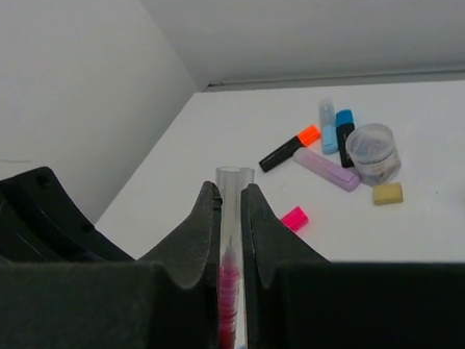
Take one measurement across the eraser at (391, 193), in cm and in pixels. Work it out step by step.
Real size ≈ 3.5 cm
Opposite edges: (372, 196), (402, 192)
Size in the image = √((402 - 372)² + (196 - 192)²) = 30 px
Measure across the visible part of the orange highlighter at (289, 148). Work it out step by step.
Real size ≈ 10.6 cm
Opposite edges: (261, 168), (318, 129)
Size in the image = √((318 - 261)² + (168 - 129)²) = 69 px
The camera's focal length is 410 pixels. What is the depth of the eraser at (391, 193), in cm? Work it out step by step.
Distance from the camera = focal length · real size / size in the image = 410 · 3.5 / 30 = 47.8 cm
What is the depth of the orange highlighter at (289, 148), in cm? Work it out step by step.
Distance from the camera = focal length · real size / size in the image = 410 · 10.6 / 69 = 63.0 cm
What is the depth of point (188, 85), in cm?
104.4
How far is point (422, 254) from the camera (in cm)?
43.0
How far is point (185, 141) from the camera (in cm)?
81.2
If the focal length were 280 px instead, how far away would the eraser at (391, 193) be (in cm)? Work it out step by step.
Distance from the camera = focal length · real size / size in the image = 280 · 3.5 / 30 = 32.7 cm
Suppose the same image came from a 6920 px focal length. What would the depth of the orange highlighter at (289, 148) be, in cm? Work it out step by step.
Distance from the camera = focal length · real size / size in the image = 6920 · 10.6 / 69 = 1063.1 cm
